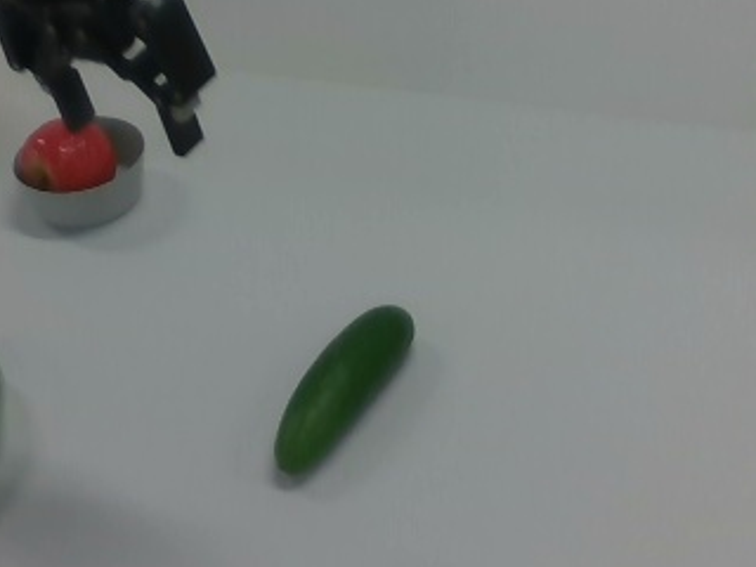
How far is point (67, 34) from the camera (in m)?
0.827
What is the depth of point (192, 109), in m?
0.822
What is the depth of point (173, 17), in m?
0.780
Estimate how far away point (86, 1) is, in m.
0.795
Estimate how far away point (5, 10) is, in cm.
85.4
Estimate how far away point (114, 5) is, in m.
0.788
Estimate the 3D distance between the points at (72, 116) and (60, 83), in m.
0.024
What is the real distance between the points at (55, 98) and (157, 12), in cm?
13.4
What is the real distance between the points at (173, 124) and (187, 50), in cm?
5.3
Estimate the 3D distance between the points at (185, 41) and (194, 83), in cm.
2.5
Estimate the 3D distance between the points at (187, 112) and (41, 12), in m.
0.103
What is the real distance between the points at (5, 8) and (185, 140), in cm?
13.5
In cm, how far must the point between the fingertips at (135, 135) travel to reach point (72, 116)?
4.6
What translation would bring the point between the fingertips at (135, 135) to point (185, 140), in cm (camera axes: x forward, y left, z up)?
-4.3, -3.1, -0.3
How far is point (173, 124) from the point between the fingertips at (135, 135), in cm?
5.5
